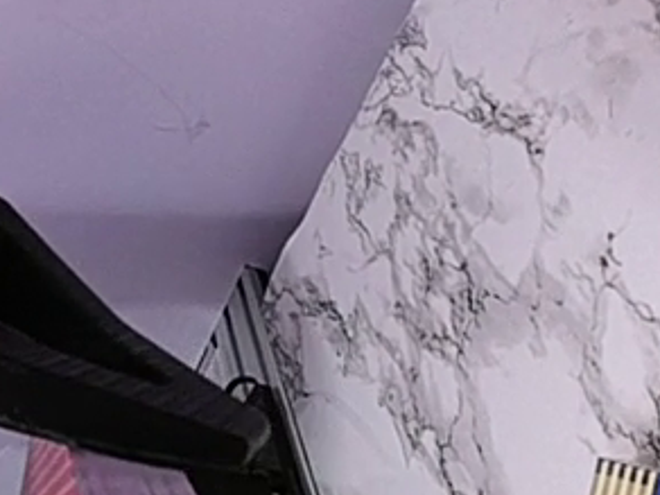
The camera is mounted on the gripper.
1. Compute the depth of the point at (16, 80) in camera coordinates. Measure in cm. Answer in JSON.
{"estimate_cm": 49}
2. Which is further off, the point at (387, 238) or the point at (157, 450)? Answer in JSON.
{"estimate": "point at (387, 238)"}
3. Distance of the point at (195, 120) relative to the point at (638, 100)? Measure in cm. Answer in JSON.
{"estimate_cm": 33}
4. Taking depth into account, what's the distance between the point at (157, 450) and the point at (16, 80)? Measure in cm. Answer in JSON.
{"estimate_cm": 46}
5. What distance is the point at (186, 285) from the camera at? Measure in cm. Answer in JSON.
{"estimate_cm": 63}
